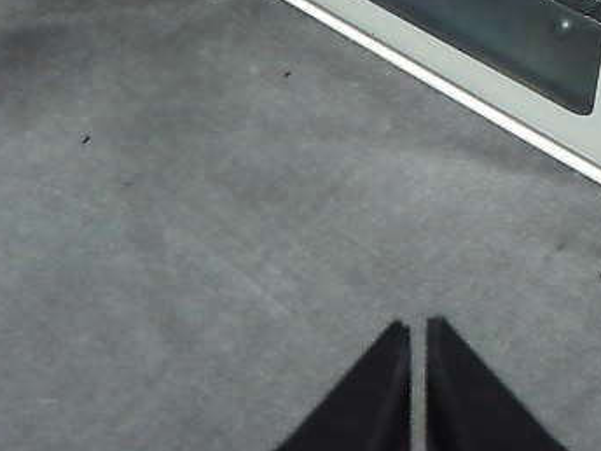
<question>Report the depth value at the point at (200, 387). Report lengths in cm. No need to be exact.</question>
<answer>That's 40 centimeters.</answer>
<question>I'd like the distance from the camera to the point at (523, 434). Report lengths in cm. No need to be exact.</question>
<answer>It's 9 centimeters away.</answer>
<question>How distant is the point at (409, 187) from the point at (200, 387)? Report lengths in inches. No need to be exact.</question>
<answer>I get 6 inches.</answer>
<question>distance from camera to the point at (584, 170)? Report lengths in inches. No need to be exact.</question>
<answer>That's 15 inches.</answer>
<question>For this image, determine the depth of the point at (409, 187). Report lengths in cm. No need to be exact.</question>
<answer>42 centimeters, roughly.</answer>
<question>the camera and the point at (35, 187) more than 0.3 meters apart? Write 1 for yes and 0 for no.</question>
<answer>1</answer>
